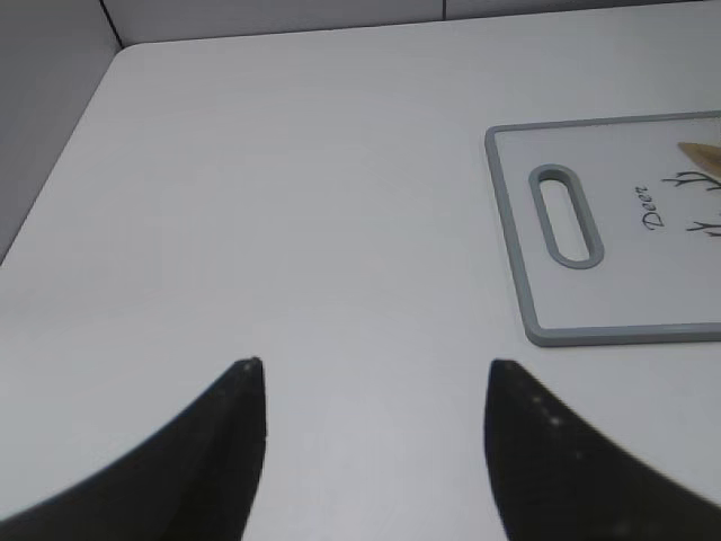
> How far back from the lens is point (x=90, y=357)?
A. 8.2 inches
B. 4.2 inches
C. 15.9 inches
C
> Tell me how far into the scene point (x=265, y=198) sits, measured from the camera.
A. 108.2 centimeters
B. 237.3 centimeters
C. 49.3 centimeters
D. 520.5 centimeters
C
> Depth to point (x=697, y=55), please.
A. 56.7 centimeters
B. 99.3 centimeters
A
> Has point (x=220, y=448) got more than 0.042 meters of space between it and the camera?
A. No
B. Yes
B
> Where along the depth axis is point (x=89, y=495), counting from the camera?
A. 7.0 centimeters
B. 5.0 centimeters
A
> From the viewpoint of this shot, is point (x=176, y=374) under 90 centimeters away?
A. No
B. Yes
B
